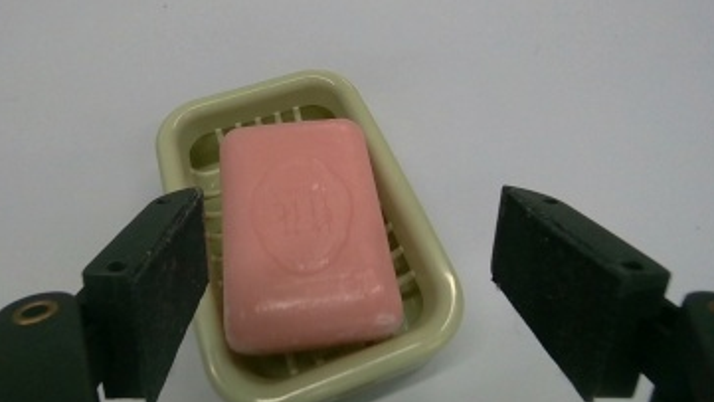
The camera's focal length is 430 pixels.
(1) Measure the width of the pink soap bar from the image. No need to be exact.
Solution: 5 cm
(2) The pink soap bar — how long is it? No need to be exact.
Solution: 7 cm
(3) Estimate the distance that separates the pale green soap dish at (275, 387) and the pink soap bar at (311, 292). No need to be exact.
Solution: 3 cm
